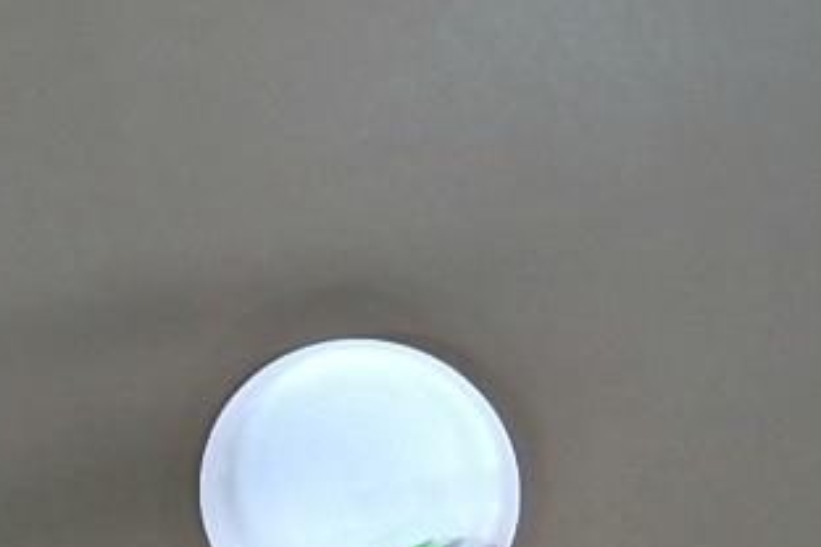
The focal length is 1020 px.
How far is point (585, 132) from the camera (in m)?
0.57
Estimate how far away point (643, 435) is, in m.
0.59
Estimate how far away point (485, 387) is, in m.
0.59
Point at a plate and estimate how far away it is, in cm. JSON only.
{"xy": [356, 451], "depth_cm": 59.7}
